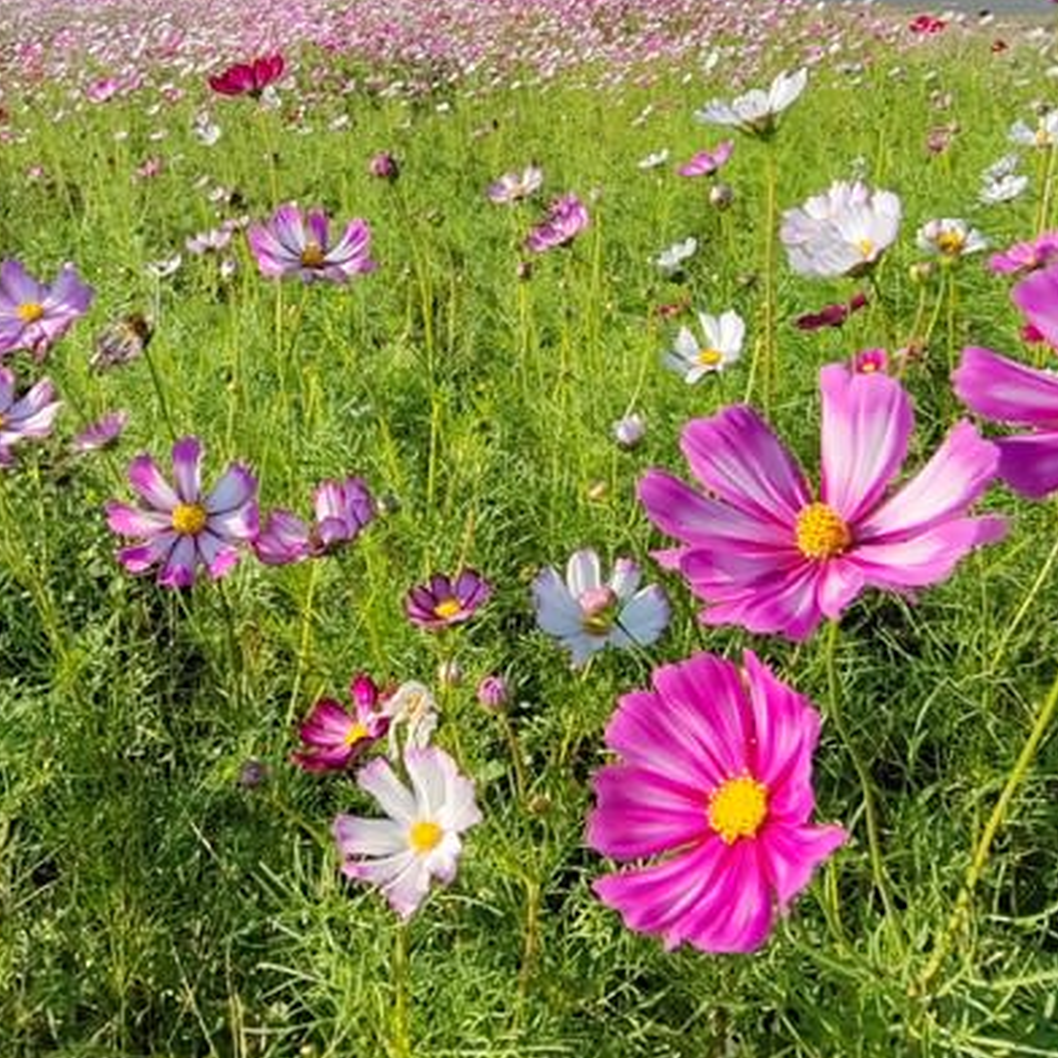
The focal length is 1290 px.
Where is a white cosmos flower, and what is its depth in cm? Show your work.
Location: (408, 827)
Edge pixels: (387, 905), (441, 751)
Span in pixels = √((441 − 387)² + (905 − 751)²) = 163 px
Physical span ≈ 6.5 cm
Distance = focal length × physical span / span in pixels = 1290 × 6.5 / 163 = 51.4 cm
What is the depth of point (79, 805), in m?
0.54
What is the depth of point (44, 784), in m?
0.54
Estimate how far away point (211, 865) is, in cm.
53.9
